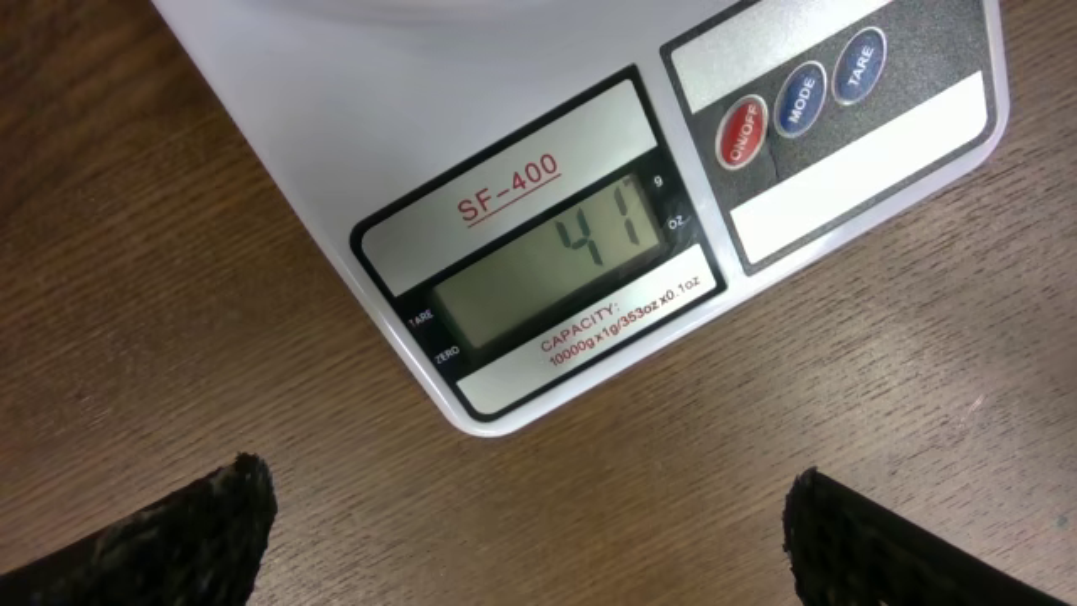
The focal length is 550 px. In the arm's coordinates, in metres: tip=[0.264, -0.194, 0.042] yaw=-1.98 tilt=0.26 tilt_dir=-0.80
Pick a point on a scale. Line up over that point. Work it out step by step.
Scale: pixel (566, 167)
Going straight down, the gripper lands at: (520, 411)
Offset right in the image ~ 0.009 m
Offset up in the image ~ 0.057 m
Image right, in the arm's axes = (cos(yaw), sin(yaw)) = (cos(-1.98), sin(-1.98)) = (-0.398, -0.917)
Image up, in the arm's axes = (-sin(yaw), cos(yaw)) = (0.917, -0.398)
Move = offset right * image right + offset up * image up = 0.009 * (-0.398, -0.917) + 0.057 * (0.917, -0.398) = (0.049, -0.031) m
New position = tip + move = (0.264, -0.194) + (0.049, -0.031) = (0.313, -0.225) m
Distance to move = sqrt(0.049**2 + (-0.031)**2) = 0.058 m
Lined up before moving (within 0.02 m)? 0.058 >= 0.02, so no
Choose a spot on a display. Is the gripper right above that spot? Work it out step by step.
Display: pixel (599, 234)
Going straight down, the gripper lands at: (520, 411)
Offset right in the image ~ 0.018 m
Offset up in the image ~ 0.042 m
Image right, in the arm's axes = (cos(yaw), sin(yaw)) = (cos(-1.98), sin(-1.98)) = (-0.398, -0.917)
Image up, in the arm's axes = (-sin(yaw), cos(yaw)) = (0.917, -0.398)
Move = offset right * image right + offset up * image up = 0.018 * (-0.398, -0.917) + 0.042 * (0.917, -0.398) = (0.031, -0.033) m
New position = tip + move = (0.264, -0.194) + (0.031, -0.033) = (0.295, -0.227) m
Distance to move = sqrt(0.031**2 + (-0.033)**2) = 0.045 m
Lined up (within 0.02 m)? 0.045 >= 0.02, so no
